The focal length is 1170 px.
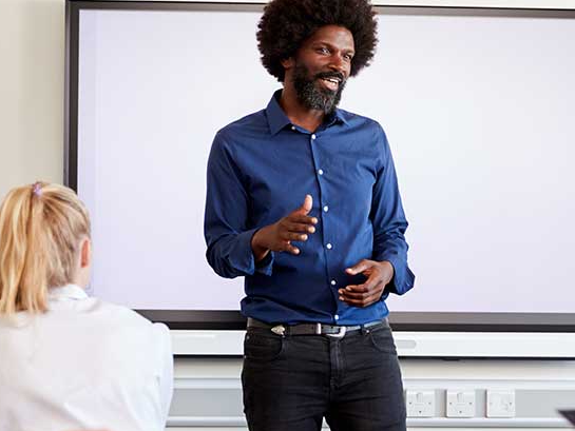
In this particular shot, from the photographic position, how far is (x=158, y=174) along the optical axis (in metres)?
3.77

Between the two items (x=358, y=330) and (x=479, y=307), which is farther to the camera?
(x=479, y=307)

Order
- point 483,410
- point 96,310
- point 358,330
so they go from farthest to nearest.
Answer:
1. point 483,410
2. point 358,330
3. point 96,310

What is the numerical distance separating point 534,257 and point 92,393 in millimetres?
1967

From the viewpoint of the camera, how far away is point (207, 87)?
12.4 feet

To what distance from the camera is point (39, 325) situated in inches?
87.9

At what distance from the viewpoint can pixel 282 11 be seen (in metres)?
3.22

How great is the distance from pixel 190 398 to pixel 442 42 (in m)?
1.39

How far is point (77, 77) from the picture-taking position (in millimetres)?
3747

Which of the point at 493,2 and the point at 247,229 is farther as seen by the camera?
the point at 493,2

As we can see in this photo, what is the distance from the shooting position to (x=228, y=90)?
378 cm

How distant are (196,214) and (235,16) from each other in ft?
2.10

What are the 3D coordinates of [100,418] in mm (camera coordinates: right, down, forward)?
(-342, 375, 2178)

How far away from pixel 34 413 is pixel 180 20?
1876 millimetres

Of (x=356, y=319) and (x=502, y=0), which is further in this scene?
(x=502, y=0)

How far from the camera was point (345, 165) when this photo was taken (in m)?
2.97

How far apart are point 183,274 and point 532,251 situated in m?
1.13

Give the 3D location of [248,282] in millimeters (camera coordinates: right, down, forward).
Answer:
(-96, 168, 2919)

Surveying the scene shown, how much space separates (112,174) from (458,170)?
111 cm

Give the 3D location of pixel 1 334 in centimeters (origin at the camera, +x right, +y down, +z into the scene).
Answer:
(-53, 22, 223)

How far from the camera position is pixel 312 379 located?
278cm

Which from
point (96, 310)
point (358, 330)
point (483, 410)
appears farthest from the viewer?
point (483, 410)

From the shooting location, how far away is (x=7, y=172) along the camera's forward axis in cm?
381
